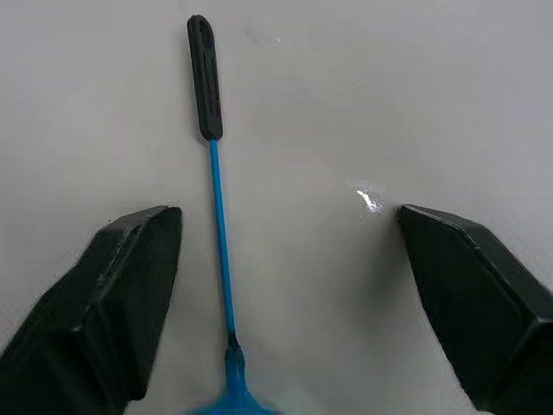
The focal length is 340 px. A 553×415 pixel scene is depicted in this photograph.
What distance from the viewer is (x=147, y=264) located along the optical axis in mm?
70

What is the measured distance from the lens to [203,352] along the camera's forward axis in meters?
0.09

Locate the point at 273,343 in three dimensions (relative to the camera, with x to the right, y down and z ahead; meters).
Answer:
(-0.001, 0.038, 0.095)

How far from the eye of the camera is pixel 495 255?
6.4cm

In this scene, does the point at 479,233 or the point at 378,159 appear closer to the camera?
the point at 479,233

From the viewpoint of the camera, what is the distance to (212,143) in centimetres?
9.7

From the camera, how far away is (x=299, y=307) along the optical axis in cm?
9.6

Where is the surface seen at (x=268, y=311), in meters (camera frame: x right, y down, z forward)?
(-0.002, 0.029, 0.096)

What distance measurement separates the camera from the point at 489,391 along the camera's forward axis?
2.50 inches

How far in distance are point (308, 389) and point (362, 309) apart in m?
0.03

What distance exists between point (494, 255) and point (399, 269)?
0.116ft

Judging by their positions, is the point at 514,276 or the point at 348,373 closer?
the point at 514,276

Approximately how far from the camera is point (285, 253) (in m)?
0.10

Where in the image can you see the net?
[218,216]

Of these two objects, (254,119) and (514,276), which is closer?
(514,276)

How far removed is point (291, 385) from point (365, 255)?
4.1 cm

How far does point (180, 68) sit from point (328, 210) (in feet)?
0.20

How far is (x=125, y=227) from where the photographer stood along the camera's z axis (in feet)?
0.23
